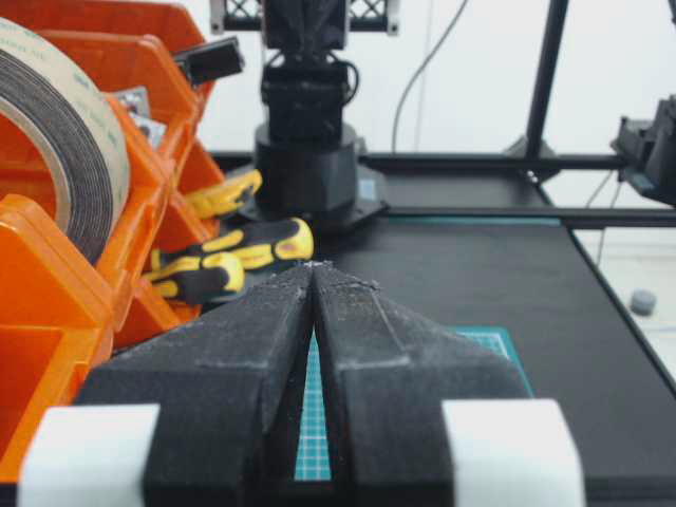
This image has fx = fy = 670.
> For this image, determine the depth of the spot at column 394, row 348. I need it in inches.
2.7
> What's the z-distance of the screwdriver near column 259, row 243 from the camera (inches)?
21.9
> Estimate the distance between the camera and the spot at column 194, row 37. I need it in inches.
27.0
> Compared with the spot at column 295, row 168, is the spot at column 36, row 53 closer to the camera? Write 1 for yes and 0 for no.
1
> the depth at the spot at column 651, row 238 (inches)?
81.7
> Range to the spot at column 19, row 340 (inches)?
12.4
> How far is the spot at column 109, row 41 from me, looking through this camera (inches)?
19.5
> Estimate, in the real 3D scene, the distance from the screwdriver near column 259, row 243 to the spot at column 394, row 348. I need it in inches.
19.4
